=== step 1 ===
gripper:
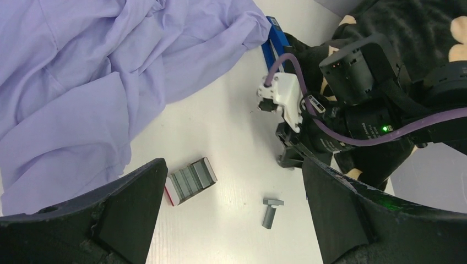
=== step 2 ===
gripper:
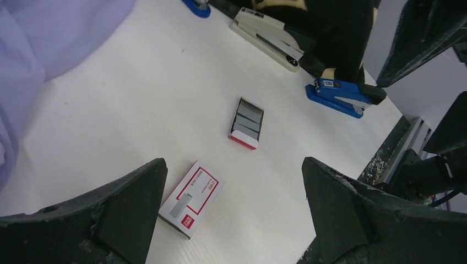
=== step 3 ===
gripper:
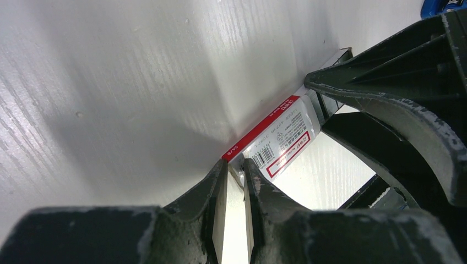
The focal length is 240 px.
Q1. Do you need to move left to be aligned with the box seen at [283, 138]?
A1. no

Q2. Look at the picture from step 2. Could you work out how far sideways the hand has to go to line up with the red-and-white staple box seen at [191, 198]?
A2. left by 4.3 centimeters

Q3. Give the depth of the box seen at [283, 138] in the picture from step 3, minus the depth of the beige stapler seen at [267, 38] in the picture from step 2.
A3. -26.5 centimeters

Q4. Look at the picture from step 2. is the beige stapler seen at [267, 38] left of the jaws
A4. no

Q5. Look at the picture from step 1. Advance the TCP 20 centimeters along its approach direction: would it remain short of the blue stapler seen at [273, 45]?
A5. yes

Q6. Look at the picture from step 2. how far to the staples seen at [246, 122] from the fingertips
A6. 17.4 centimeters

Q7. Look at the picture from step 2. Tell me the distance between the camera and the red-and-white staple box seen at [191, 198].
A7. 23.1 centimeters

